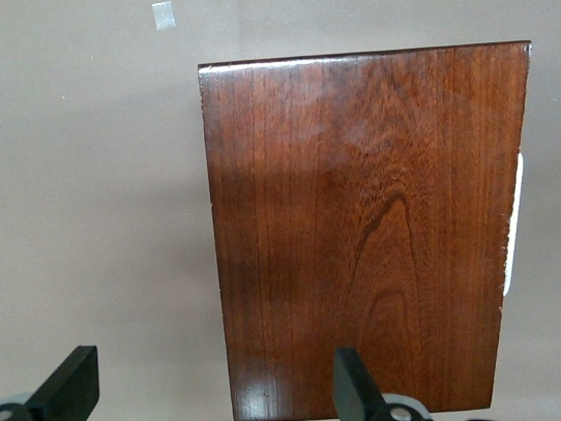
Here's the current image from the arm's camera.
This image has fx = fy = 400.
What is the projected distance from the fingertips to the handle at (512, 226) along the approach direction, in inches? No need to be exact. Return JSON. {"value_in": 7}
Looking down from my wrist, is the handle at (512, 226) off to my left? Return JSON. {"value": false}
